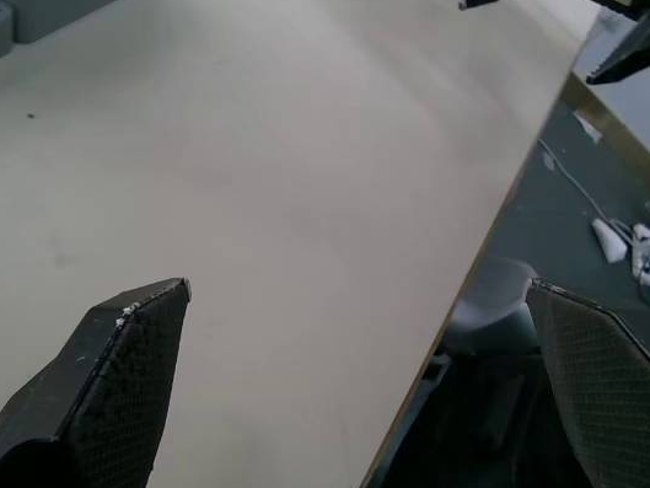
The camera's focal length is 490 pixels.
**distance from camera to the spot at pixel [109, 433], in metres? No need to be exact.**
roughly 0.06 m

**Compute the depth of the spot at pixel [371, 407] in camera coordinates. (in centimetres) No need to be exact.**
roughly 16 cm

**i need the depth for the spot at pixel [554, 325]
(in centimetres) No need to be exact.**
roughly 9 cm

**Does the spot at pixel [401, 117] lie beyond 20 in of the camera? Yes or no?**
no

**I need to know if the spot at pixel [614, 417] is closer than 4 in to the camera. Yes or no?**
yes

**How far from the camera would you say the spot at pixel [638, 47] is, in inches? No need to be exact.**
roughly 8 in

